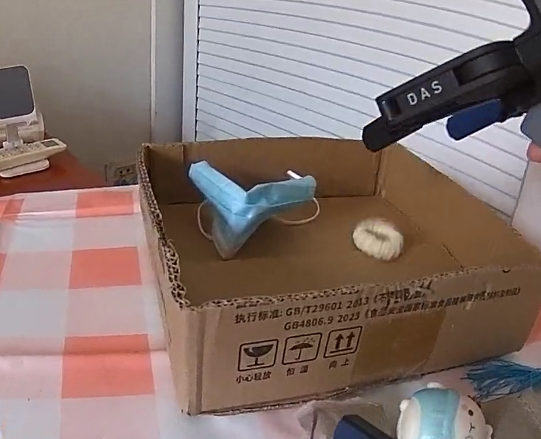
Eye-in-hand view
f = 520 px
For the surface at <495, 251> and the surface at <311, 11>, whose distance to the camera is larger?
The surface at <311, 11>, it's more distant.

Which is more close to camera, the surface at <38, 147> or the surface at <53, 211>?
Closer: the surface at <53, 211>

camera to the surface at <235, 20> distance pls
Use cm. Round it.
92 centimeters, roughly.

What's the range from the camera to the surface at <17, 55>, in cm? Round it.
Depth: 85 centimeters.

